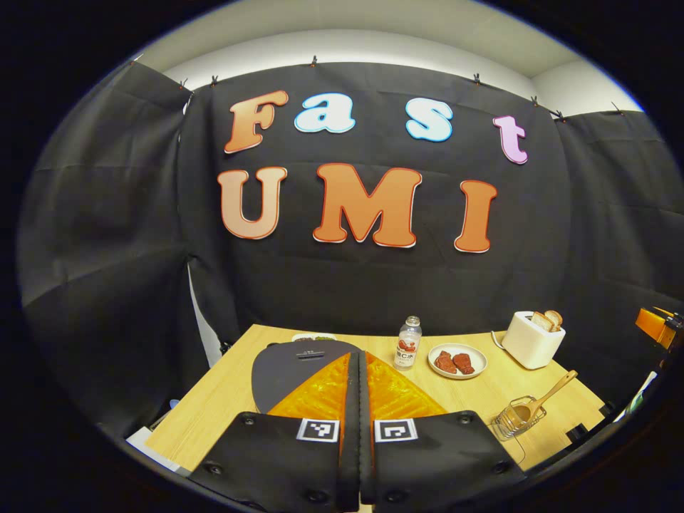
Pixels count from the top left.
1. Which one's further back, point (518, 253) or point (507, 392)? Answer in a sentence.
Comparing point (507, 392) and point (518, 253), the more distant object is point (518, 253).
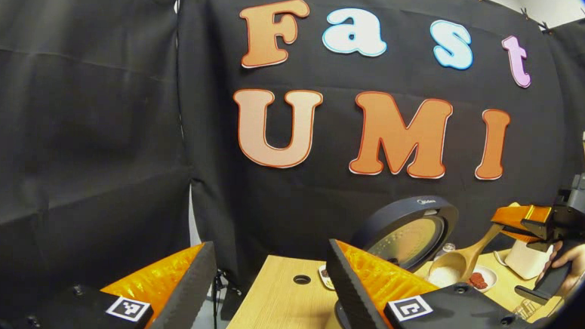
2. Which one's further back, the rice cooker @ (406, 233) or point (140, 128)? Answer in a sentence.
Comparing point (140, 128) and the rice cooker @ (406, 233), the more distant object is point (140, 128).
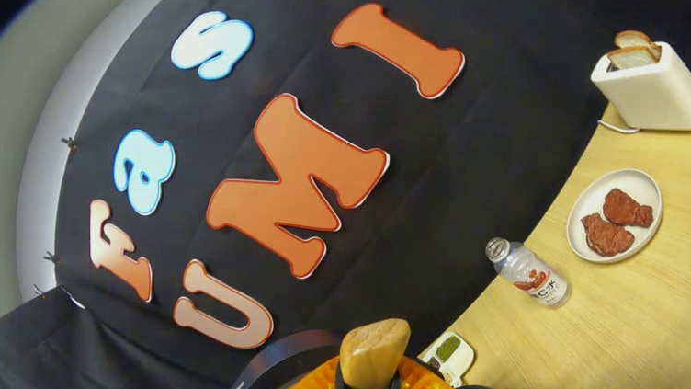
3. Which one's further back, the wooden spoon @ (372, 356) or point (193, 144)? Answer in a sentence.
Comparing point (193, 144) and the wooden spoon @ (372, 356), the more distant object is point (193, 144).
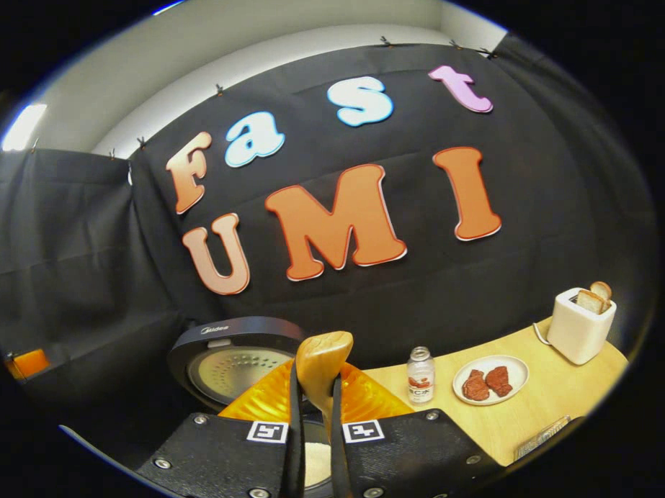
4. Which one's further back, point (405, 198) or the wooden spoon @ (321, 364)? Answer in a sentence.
Comparing the wooden spoon @ (321, 364) and point (405, 198), the more distant object is point (405, 198).
